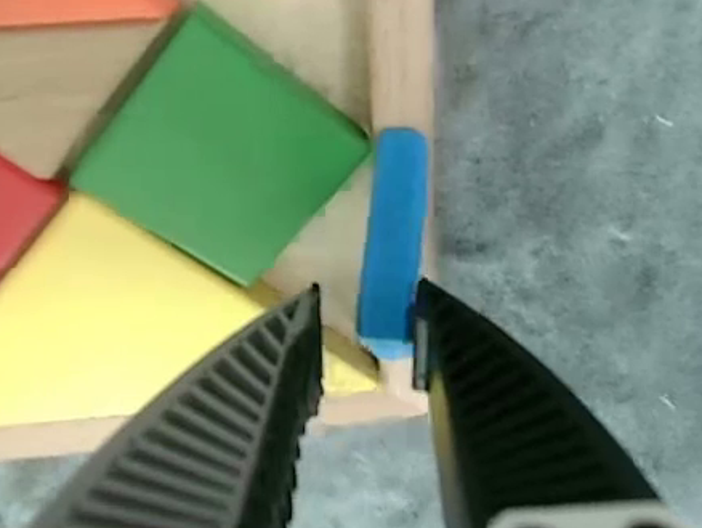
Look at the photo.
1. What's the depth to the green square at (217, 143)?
Depth: 11.5 centimetres.
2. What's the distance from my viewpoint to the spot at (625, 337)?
16.4 centimetres from the camera.
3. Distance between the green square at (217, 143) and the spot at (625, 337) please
approx 10.3 centimetres
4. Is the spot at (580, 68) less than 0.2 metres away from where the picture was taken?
Yes
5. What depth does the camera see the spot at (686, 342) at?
16.8 centimetres from the camera.
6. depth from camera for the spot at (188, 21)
I'd say 10.2 centimetres.
